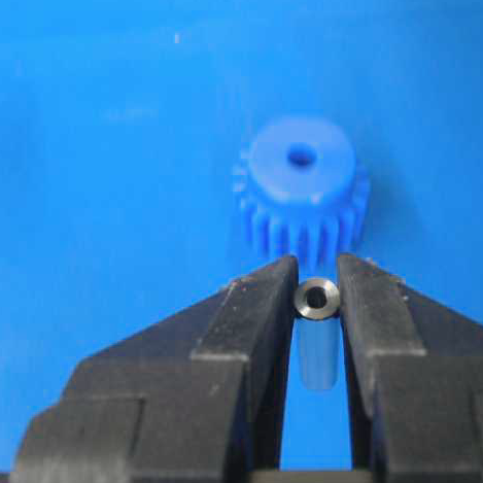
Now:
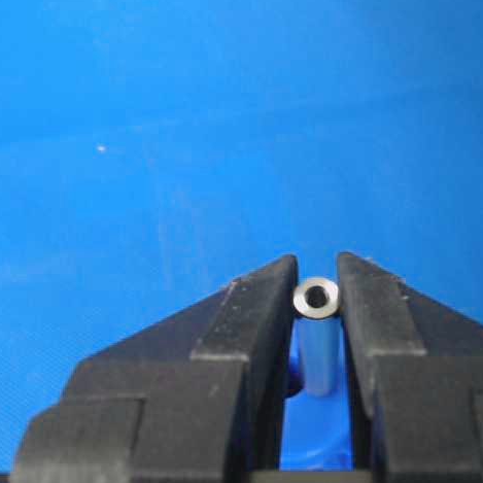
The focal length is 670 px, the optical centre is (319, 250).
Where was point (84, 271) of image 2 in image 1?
[163, 118]
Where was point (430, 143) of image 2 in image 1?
[420, 49]
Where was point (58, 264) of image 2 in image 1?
[144, 112]
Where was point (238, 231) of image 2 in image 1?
[274, 98]
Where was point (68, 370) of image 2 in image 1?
[152, 176]
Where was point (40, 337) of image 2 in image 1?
[132, 156]
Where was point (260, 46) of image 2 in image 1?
out of view
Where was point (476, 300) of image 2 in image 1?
[445, 150]
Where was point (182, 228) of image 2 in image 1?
[233, 94]
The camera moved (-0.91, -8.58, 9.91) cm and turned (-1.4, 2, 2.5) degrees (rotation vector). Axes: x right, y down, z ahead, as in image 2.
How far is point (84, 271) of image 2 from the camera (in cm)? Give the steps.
Match in image 1: (163, 118)
Lens distortion: small
Without the rotation = (163, 118) rotated by (1.4, -2, -2.5) degrees = (131, 107)
Disparity in y = 107 - 271 = -164 px
Pixels from centre = 107 - 250 = -143 px
Depth = (focal length × move down - pixels from centre × move ahead) / disparity = (670 × (-8.58) - (-143) × 9.91) / (-164) = (-5748.6 - (-1417.13)) / (-164) = -4331.47 / (-164) = 26.4 cm
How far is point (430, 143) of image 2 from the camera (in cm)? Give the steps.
Match in image 1: (420, 49)
Lens distortion: small
Without the rotation = (420, 49) rotated by (1.4, -2, -2.5) degrees = (388, 28)
Disparity in y = 28 - 143 = -115 px
Pixels from centre = 28 - 250 = -222 px
Depth = (focal length × move down - pixels from centre × move ahead) / disparity = (670 × (-8.58) - (-222) × 9.91) / (-115) = (-5748.6 - (-2200.02)) / (-115) = -3548.58 / (-115) = 30.9 cm
